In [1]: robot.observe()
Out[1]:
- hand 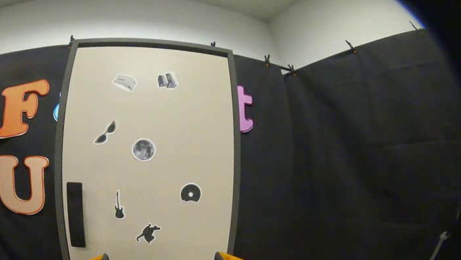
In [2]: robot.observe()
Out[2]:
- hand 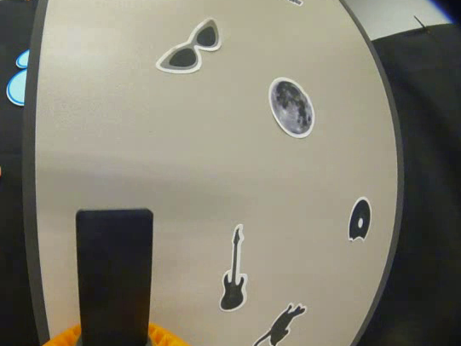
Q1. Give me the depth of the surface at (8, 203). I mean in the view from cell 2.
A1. 48.0 centimeters

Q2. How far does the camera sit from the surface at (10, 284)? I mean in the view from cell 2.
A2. 46.7 centimeters

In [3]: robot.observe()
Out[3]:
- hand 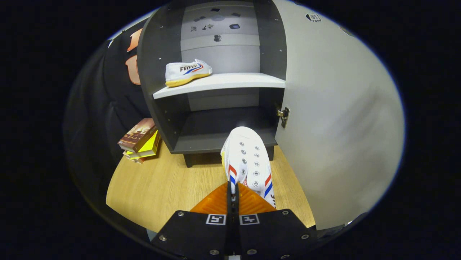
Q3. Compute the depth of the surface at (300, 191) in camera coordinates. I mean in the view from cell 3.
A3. 31.7 centimeters

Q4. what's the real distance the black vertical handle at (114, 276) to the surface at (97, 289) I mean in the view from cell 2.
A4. 1.0 centimeters

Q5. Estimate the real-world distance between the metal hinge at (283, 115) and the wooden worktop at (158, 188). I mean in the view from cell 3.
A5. 51.1 centimeters

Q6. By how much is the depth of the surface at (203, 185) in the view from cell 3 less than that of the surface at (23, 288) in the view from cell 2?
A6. 12.1 centimeters

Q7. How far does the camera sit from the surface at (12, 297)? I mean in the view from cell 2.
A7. 46.4 centimeters

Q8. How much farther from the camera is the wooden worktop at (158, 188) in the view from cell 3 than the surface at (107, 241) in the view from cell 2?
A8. 24.1 centimeters

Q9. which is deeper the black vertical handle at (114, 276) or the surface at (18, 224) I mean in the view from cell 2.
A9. the surface at (18, 224)

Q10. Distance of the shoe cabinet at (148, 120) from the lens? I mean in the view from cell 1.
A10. 36.4 centimeters

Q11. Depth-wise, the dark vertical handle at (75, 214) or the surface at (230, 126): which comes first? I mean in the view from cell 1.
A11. the dark vertical handle at (75, 214)

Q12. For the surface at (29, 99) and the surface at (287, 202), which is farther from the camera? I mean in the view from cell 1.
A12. the surface at (287, 202)

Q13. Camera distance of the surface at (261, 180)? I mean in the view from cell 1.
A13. 107.8 centimeters

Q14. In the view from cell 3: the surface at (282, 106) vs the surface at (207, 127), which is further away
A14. the surface at (207, 127)

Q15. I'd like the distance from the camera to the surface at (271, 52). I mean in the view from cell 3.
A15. 28.1 centimeters

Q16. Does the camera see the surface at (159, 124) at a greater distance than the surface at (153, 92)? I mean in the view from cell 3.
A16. yes

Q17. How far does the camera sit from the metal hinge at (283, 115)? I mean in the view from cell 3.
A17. 28.6 centimeters

